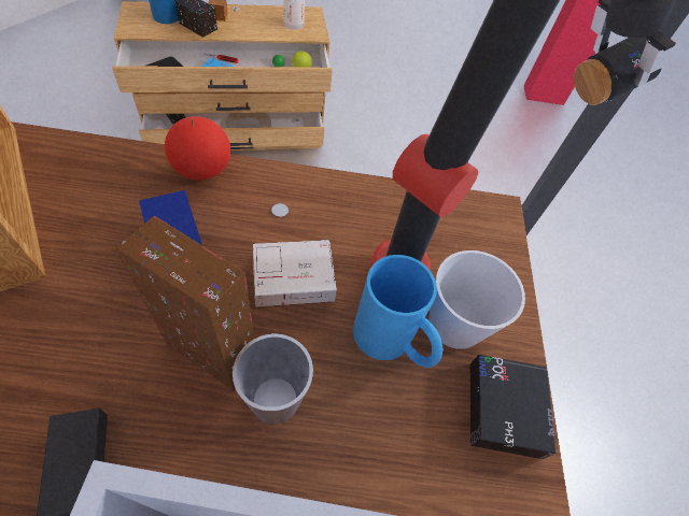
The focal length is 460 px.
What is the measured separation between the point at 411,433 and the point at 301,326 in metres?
0.160

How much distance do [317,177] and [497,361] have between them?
33.4 centimetres

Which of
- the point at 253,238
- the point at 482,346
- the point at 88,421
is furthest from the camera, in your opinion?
the point at 253,238

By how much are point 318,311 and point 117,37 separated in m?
1.357

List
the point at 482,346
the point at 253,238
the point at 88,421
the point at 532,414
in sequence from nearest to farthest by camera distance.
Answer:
the point at 88,421 → the point at 532,414 → the point at 482,346 → the point at 253,238

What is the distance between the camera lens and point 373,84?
2.203 metres

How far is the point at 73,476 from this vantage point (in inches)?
15.07

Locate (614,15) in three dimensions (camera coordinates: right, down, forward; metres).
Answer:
(0.366, -0.330, 0.621)

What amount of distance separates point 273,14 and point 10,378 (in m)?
1.501

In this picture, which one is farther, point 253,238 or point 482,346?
point 253,238

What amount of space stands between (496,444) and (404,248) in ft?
0.686

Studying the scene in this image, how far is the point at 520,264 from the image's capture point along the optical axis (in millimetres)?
586

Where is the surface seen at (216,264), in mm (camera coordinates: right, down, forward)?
(-93, 5, 334)

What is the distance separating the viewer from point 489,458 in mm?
449

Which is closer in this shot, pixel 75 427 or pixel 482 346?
pixel 75 427

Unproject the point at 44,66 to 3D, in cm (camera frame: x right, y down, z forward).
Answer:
(-132.9, -85.2, 202.8)

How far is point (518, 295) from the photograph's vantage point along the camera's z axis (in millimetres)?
468

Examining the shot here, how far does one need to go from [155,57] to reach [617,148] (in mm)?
1997

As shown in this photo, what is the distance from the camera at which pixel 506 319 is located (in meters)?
0.466

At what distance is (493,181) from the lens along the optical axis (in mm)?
1919

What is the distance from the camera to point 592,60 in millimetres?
692

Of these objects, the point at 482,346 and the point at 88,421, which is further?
the point at 482,346

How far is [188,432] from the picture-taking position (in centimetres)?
43.3
